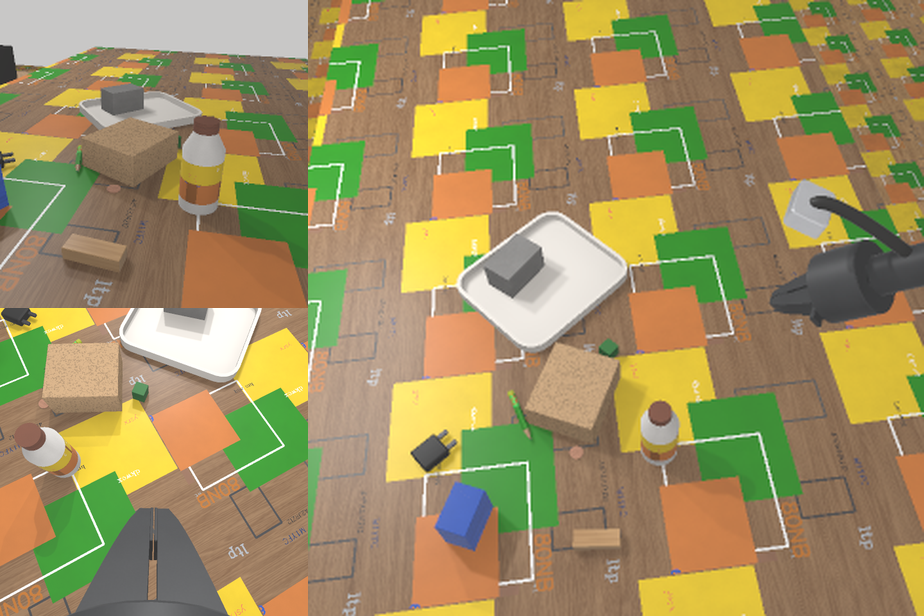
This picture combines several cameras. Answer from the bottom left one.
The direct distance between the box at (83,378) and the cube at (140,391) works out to 91 millimetres.
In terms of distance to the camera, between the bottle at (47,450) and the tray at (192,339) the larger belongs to the tray.
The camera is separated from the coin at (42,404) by 405 millimetres.
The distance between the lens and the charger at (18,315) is 441 millimetres.
